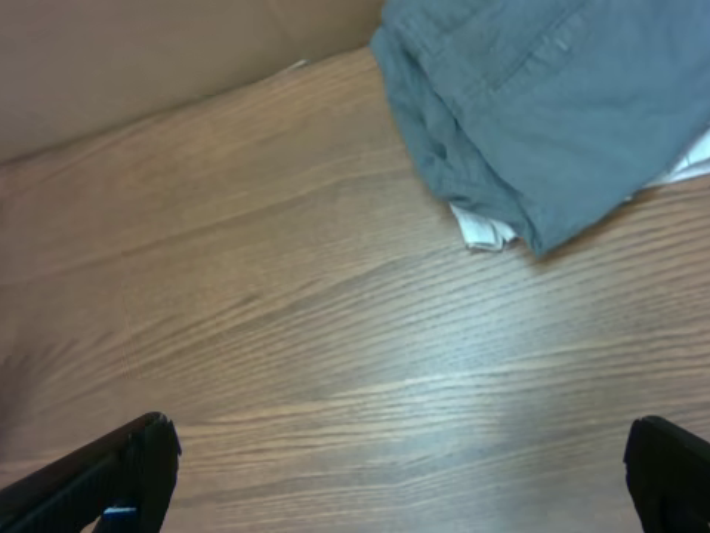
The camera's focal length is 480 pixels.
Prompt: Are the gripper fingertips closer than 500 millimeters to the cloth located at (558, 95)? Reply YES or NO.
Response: YES

